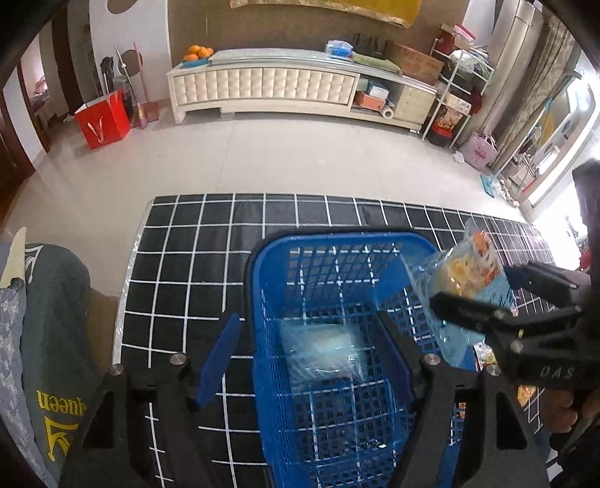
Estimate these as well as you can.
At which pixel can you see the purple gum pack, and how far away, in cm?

I can't tell, because I don't see any purple gum pack.

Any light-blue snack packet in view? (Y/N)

Y

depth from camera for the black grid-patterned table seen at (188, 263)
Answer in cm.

27.8 centimetres

